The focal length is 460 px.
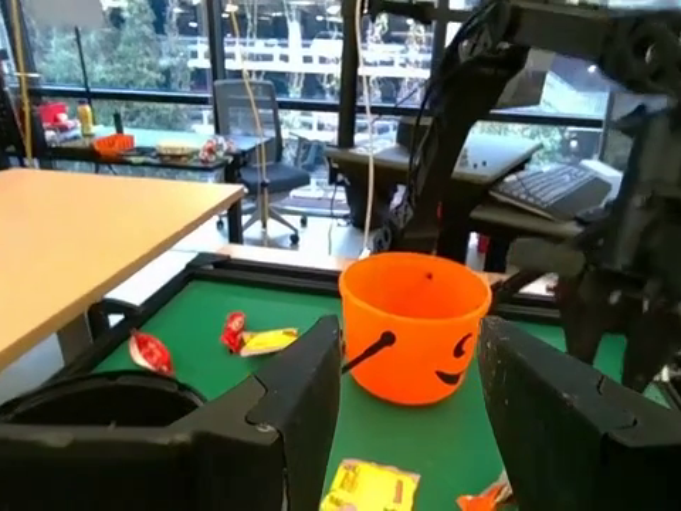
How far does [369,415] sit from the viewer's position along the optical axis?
0.520m

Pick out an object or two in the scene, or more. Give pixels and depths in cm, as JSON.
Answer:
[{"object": "orange bucket", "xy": [413, 320], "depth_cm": 46.2}]

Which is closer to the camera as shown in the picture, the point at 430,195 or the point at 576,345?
the point at 576,345

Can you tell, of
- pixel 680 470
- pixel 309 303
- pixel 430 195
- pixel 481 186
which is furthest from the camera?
pixel 481 186

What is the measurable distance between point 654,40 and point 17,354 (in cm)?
74.8

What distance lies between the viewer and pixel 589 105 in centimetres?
305.4

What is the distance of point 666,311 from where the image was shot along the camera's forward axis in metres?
0.301

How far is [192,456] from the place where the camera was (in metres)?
0.037

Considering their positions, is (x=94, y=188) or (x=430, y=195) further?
(x=94, y=188)

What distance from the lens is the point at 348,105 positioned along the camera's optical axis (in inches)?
48.36

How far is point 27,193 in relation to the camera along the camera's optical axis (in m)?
1.167

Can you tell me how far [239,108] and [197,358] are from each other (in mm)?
2840

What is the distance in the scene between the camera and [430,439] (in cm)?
49.2

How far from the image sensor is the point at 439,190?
63.4 cm

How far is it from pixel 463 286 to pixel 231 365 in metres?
0.315

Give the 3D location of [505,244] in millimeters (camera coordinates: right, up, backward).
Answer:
(403, 26, -1106)

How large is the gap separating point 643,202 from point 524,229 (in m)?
0.708

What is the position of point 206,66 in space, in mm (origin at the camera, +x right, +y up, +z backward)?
(-984, 1393, -3403)
